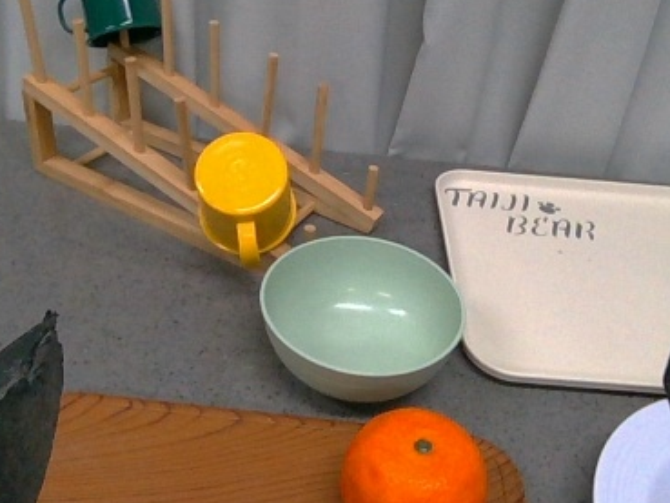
**Question:** If you stretched a string from the surface at (x=131, y=24) straight to the surface at (x=511, y=71), how long would it be? Answer in a sentence.
**Answer:** It's about 37.0 centimetres.

**Question:** camera distance: the surface at (x=269, y=207) less than the surface at (x=131, y=24)?
**Answer:** Yes.

**Question:** Camera distance of the surface at (x=335, y=389)? Answer in a sentence.
**Answer:** The depth is 45.4 centimetres.

**Question:** Is the camera closer to the surface at (x=124, y=213) than to the surface at (x=416, y=458)?
**Answer:** No.

**Question:** Please report the distance between the lens and the surface at (x=91, y=434). Tell me briefly.
**Answer:** Approximately 43.6 centimetres.

**Question:** Could you check if the surface at (x=511, y=71) is closer to the camera than 170 centimetres?
**Answer:** Yes.

